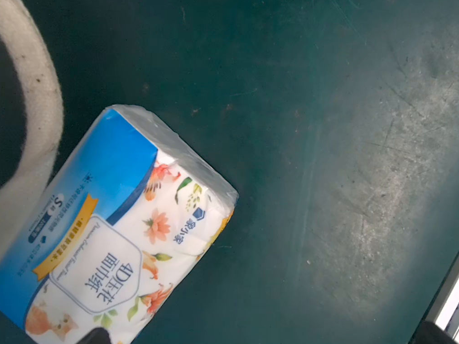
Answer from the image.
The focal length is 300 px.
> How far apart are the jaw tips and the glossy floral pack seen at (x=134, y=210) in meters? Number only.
0.091
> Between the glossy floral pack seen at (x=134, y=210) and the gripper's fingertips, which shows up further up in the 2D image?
the glossy floral pack seen at (x=134, y=210)
